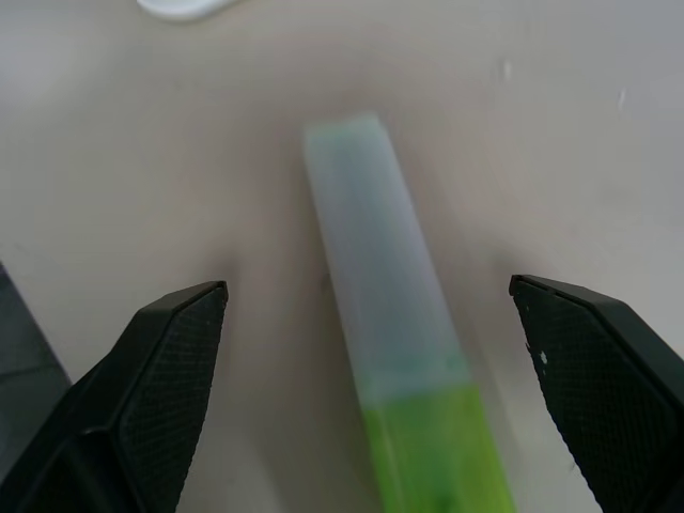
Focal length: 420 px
Could you estimate how far pixel <298, 214> is from the camera (m)? Answer in JSON. Answer: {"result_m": 0.123}
Estimate the camera's range to pixel <440, 308>. Report lengths in m. Answer in JSON. Answer: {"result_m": 0.105}
What's the range from the camera to pixel <440, 264> (m)? Answer in JSON. Answer: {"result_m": 0.114}
Hey, which is nearer the camera, pixel <133, 350> or pixel <319, 273>? Answer in JSON. Answer: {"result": "pixel <133, 350>"}
If you stretched a string from pixel <185, 324> straight to pixel <319, 273>, how long would it be (m)? Answer in JSON. Answer: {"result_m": 0.046}
How far away from the viewer does pixel <185, 324> sit (m)? Answer in JSON. Answer: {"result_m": 0.076}
